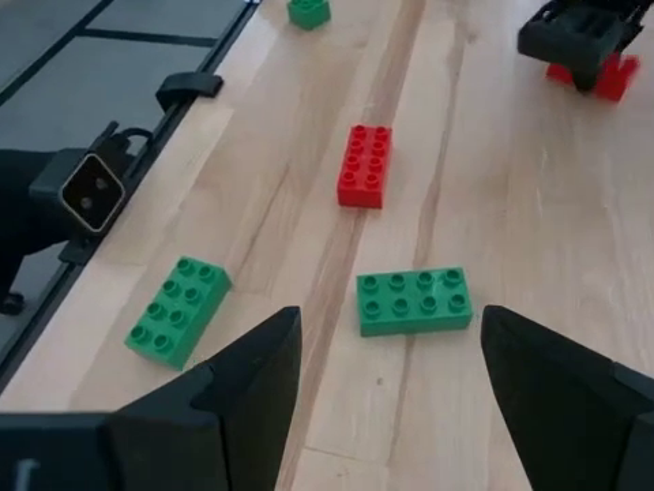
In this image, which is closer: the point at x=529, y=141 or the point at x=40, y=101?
The point at x=529, y=141.
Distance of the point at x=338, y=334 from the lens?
26.2 centimeters.
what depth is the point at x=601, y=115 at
33.8 centimeters.
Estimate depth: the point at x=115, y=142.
34.4 centimeters.
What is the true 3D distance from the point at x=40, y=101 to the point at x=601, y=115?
229.4 centimeters.
